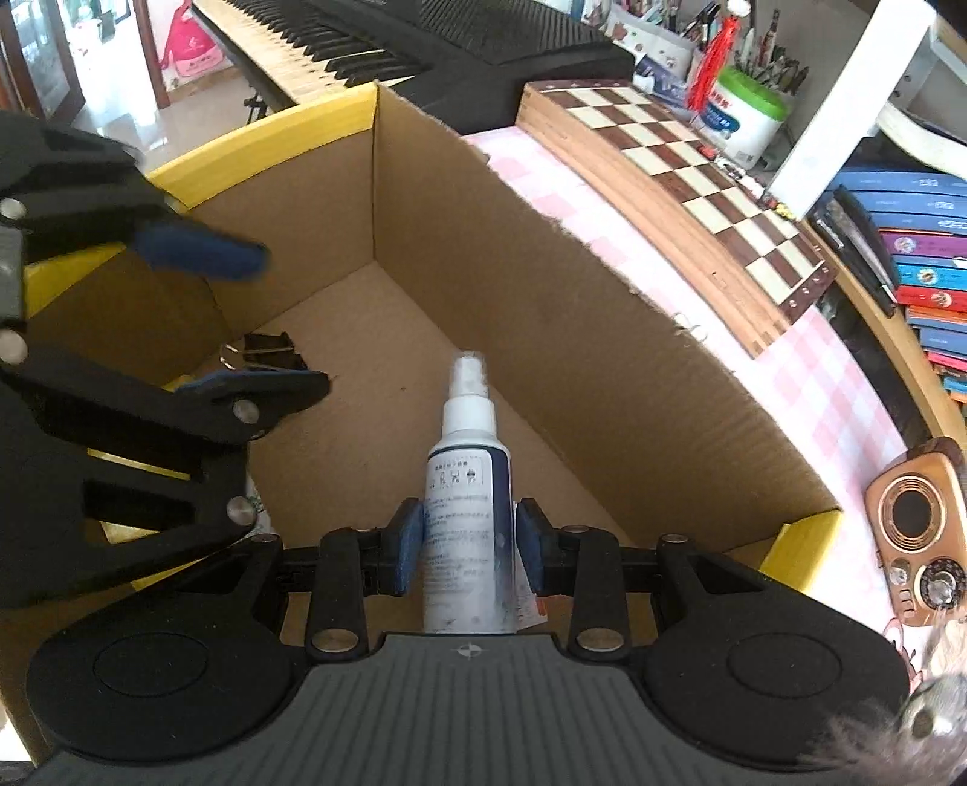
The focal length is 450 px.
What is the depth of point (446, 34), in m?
0.361
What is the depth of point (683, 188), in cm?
27.7
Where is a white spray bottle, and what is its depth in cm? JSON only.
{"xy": [468, 549], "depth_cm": 12.1}
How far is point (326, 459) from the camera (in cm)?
20.8
